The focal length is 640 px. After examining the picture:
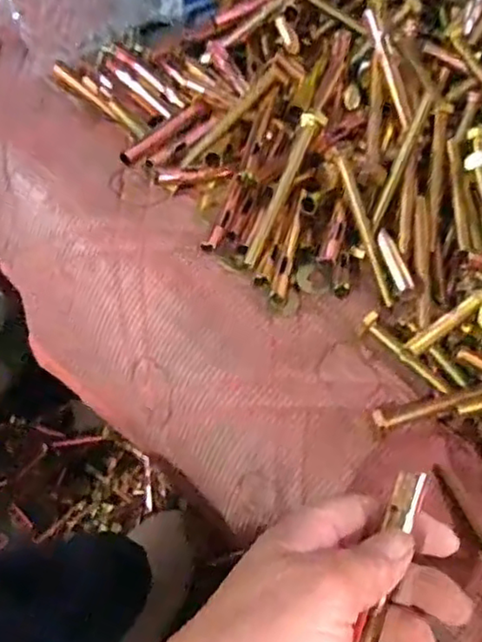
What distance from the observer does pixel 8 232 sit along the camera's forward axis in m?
0.474

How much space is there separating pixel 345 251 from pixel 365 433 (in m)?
0.130

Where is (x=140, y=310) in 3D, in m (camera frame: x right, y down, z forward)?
(-0.064, -0.006, 0.410)

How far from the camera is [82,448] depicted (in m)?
0.785

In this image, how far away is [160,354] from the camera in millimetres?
399

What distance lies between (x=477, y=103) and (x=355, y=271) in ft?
0.521

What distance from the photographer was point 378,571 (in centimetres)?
21.5

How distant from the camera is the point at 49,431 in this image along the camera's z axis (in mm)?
788

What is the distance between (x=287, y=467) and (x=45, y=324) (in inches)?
9.06

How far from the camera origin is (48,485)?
0.777 metres

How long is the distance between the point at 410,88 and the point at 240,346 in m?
0.215

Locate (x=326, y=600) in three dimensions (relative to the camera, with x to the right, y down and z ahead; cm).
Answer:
(2.7, 8.7, 18.8)

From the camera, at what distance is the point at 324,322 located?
0.405 metres

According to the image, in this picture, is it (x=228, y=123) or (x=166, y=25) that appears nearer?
(x=228, y=123)

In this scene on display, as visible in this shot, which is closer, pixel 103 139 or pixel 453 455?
pixel 453 455

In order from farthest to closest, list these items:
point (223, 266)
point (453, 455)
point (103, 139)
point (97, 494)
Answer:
point (97, 494), point (103, 139), point (223, 266), point (453, 455)

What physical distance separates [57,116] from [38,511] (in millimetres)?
499

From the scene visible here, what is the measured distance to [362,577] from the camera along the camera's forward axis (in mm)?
208

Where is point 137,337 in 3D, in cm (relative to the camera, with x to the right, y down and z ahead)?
(-6.6, 1.1, 40.9)

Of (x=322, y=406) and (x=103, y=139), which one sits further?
(x=103, y=139)

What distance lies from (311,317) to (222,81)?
0.185 meters

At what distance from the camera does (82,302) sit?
1.404 feet

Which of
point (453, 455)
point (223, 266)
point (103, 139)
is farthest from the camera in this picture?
point (103, 139)
